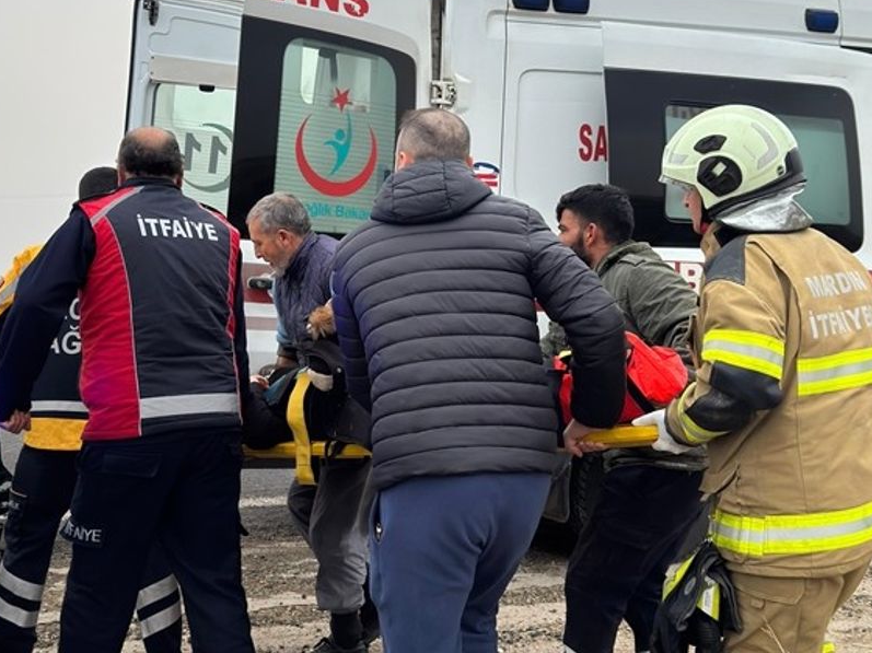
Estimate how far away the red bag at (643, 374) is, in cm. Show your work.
Edges: (557, 399), (683, 359)
Actual size ~ 36.2 cm
Size in pixels = sqrt((683 - 557)**2 + (399 - 359)**2) = 132 px
Focal length ~ 1120 px
Depth = focal length * actual size / size in pixels = 1120 * 36.2 / 132 = 307.2 cm
